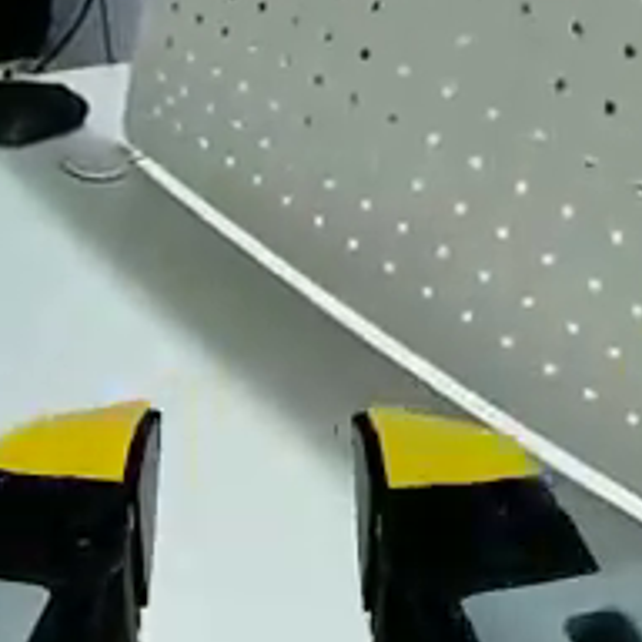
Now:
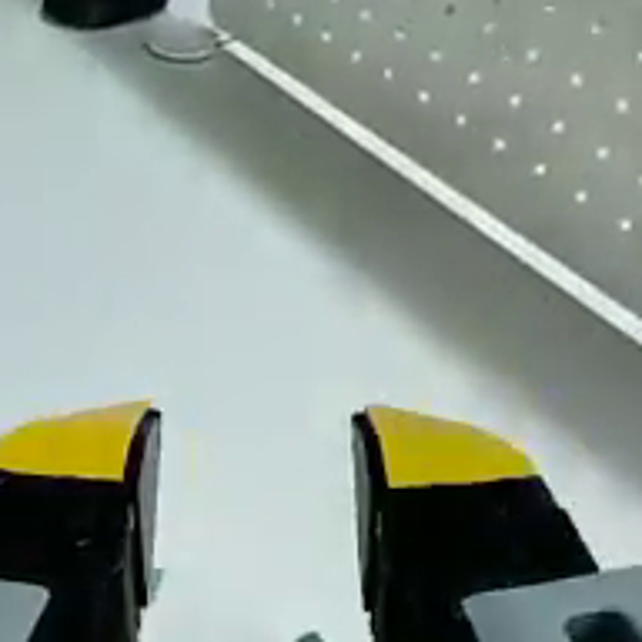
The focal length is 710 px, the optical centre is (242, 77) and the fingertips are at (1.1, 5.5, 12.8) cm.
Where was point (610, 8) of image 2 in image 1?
[492, 140]
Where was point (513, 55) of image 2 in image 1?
[401, 183]
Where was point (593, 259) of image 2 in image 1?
[478, 374]
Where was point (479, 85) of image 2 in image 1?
[370, 211]
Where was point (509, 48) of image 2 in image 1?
[399, 176]
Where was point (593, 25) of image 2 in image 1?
[477, 154]
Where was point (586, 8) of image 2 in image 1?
[470, 140]
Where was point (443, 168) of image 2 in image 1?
[337, 289]
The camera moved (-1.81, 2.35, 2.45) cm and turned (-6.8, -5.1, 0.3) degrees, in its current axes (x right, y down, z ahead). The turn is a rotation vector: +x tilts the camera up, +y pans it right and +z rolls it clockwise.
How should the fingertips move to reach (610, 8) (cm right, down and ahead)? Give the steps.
Match in image 1: (492, 140)
Lens distortion: too large to triangulate
Estimated depth ≈ 28.0 cm
Right of the camera ≈ 16.1 cm
Down from the camera ≈ -3.0 cm
From the fingertips = (right, down, depth) − fingertips = (16.1, -3.0, 28.0) − (1.1, 5.5, 12.8) = (15.0, -8.5, 15.2) cm
Between the fingers? no
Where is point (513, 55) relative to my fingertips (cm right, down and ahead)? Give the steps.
Match in image 1: (401, 183)
Lens distortion: too large to triangulate
Estimated depth ≈ 32.4 cm
Right of the camera ≈ 13.0 cm
Down from the camera ≈ -1.1 cm
From the fingertips = (right, down, depth) − fingertips = (13.0, -1.1, 32.4) − (1.1, 5.5, 12.8) = (11.9, -6.6, 19.6) cm
Between the fingers? no
